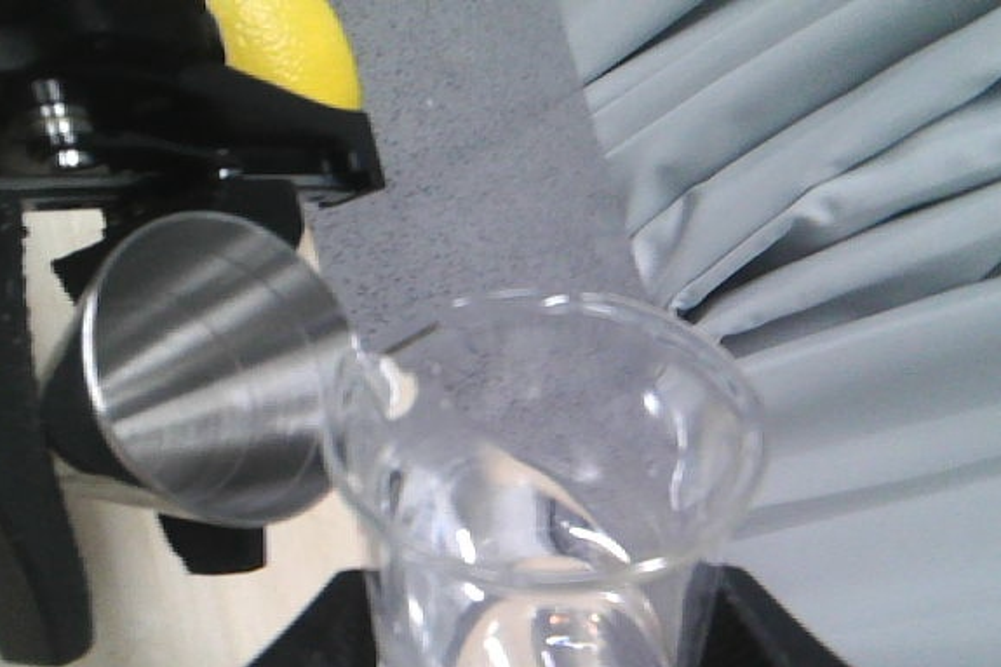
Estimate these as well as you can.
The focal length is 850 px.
### What gripper opening do I need for the jigger (mm)? Digits only.
36

### For this image, determine the depth of the jigger. [mm] Digits only.
129

